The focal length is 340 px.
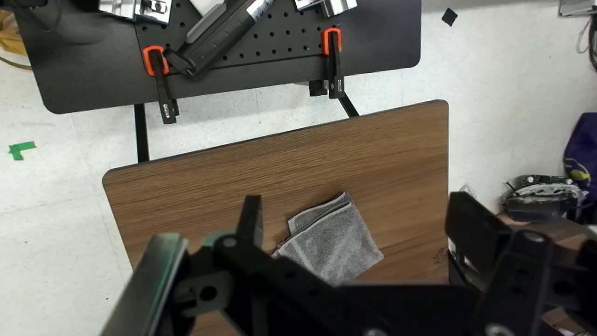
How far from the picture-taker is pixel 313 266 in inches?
26.96

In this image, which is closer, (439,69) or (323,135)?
(323,135)

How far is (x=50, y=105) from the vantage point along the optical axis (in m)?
0.493

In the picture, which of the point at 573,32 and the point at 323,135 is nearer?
the point at 323,135

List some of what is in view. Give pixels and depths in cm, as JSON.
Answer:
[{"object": "towel", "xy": [336, 243], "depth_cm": 68.7}, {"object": "black bench", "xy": [261, 77], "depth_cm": 56.0}]

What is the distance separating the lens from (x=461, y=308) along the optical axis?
0.090m

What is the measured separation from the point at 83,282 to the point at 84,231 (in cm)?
21.2

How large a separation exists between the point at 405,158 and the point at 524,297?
628 millimetres

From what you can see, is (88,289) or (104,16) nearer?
(104,16)

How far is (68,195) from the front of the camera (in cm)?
116.0

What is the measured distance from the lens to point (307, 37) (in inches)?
22.02

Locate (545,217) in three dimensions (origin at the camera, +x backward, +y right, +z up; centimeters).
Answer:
(-168.0, 120.5, -23.6)

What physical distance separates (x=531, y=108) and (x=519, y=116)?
0.066 m

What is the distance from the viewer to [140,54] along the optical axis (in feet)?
1.655

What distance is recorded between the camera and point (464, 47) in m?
1.390

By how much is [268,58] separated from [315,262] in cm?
39.6

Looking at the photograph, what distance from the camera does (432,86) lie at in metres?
1.409

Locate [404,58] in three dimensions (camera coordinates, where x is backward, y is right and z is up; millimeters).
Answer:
(-623, 191, 202)
